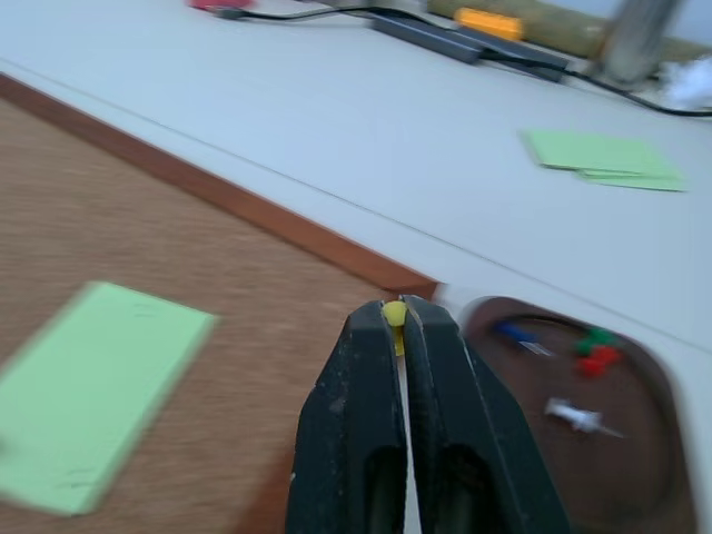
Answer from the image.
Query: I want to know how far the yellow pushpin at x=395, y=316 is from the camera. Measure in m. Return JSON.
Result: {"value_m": 0.091}
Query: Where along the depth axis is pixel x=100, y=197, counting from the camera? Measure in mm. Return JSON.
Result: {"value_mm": 214}
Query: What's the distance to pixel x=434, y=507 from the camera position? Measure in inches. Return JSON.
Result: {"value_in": 2.4}
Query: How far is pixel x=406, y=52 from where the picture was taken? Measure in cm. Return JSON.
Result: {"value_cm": 46.3}
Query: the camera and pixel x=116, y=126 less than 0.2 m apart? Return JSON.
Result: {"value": false}
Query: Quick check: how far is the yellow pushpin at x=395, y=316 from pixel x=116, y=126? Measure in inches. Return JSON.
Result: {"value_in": 10.7}
